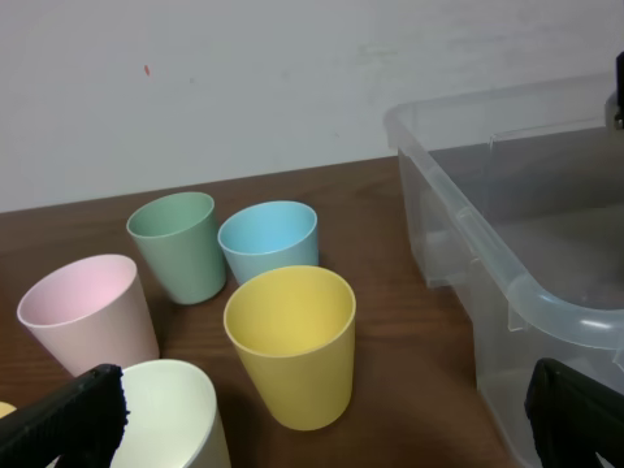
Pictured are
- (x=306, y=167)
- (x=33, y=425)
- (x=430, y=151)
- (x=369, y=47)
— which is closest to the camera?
(x=33, y=425)

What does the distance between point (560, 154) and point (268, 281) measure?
0.298 meters

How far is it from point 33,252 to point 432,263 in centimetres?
47.1

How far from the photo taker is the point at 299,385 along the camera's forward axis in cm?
23.2

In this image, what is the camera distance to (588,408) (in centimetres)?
6.7

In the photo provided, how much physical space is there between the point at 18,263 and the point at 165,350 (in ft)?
0.924

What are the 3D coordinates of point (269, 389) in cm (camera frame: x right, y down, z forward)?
(-2.4, 8.9, 24.1)

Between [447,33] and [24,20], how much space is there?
0.507m

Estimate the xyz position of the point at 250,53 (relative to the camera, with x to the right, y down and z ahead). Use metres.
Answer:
(-0.076, -0.222, 0.520)

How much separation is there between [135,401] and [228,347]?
115mm

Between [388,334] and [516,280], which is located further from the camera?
[388,334]

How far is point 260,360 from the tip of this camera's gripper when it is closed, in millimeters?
132

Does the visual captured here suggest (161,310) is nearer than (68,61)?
Yes

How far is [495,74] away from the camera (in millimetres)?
533

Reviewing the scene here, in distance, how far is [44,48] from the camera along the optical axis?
1.696 ft

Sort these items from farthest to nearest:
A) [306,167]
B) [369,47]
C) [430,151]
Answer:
[306,167], [369,47], [430,151]

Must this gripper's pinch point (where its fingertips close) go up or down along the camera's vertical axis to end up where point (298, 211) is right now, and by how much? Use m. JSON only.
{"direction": "up", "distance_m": 0.052}

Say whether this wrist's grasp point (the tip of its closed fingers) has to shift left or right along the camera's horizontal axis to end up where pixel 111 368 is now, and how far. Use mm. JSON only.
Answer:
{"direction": "left", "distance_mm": 44}

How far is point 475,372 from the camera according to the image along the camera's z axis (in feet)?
0.927

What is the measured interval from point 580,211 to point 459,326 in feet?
0.662

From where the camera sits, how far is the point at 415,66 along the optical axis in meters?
0.528

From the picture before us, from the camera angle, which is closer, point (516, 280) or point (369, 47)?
point (516, 280)

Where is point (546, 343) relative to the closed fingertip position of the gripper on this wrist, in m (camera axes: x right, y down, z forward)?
(0.094, 0.010, 0.072)

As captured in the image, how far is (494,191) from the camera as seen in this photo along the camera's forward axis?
15.59 inches

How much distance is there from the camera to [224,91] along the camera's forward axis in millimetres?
544

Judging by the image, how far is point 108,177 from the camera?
23.96 inches

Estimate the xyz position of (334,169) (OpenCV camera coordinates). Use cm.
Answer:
(3.2, -9.0, 59.4)
